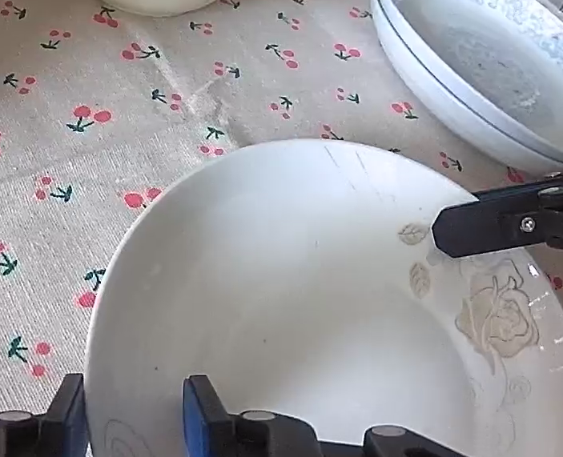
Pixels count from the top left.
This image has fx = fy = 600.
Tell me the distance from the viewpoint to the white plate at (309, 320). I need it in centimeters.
The white plate at (309, 320) lies at roughly 19.8cm from the camera.
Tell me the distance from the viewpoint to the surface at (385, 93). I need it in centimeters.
The surface at (385, 93) lies at roughly 28.8cm from the camera.
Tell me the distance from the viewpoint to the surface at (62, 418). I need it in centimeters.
The surface at (62, 418) lies at roughly 10.0cm from the camera.
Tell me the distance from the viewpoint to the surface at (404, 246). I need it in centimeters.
The surface at (404, 246) lies at roughly 21.5cm from the camera.
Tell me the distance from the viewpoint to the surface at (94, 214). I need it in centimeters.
The surface at (94, 214) lies at roughly 19.0cm from the camera.
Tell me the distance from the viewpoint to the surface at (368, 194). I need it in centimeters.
The surface at (368, 194) lies at roughly 21.3cm from the camera.
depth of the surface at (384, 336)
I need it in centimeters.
Relative to the camera, the surface at (384, 336) sits at a depth of 20.3cm.
